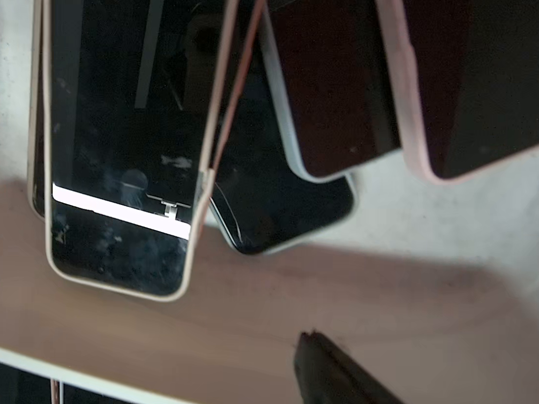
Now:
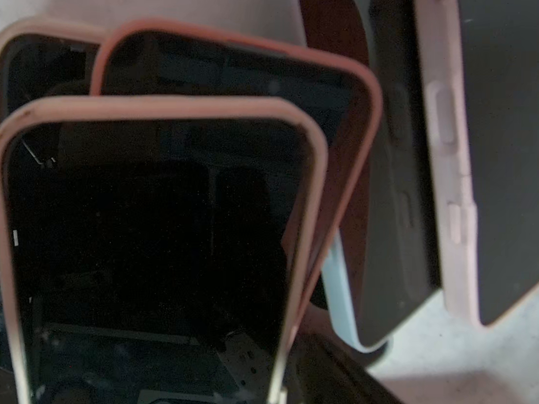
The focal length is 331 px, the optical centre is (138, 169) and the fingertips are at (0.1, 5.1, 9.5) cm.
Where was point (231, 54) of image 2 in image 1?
out of view
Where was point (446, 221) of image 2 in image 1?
[394, 71]
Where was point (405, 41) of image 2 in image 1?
out of view
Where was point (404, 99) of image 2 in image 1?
out of view
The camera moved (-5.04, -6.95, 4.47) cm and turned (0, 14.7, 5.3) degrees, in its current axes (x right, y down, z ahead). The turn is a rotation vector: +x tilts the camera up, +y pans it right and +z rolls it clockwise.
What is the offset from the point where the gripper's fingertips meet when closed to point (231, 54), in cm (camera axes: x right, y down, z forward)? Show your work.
In image 1: out of view, so can't triangulate
Estimated depth ≈ 7.8 cm
Right of the camera ≈ 2.2 cm
Down from the camera ≈ -2.5 cm
Offset = (right, down, depth) - fingertips = (2.2, -2.5, 7.8) - (0.1, 5.1, 9.5) = (2.1, -7.6, -1.7) cm
Is that point where the fingertips would close? no
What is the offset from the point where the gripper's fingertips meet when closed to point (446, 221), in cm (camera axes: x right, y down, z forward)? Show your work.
In image 1: (394, 71)
Lens distortion: small
Corrected for the turn = (394, 71) rotated by (0, -14.7, -5.3) degrees = (271, 68)
Disparity in x = 271 - 446 = -175 px
Pixels from centre = 271 - 138 = 133 px
Depth = (focal length × move right - pixels from centre × move ahead) / disparity = (331 × (-5.04) - 133 × 4.47) / (-175) = (-1668.24 - 594.51) / (-175) = -2262.75 / (-175) = 12.9 cm
Right of the camera ≈ 12.1 cm
Down from the camera ≈ 1.9 cm
Offset = (right, down, depth) - fingertips = (12.1, 1.9, 12.9) - (0.1, 5.1, 9.5) = (12.0, -3.2, 3.4) cm
Is that point where the fingertips would close? no
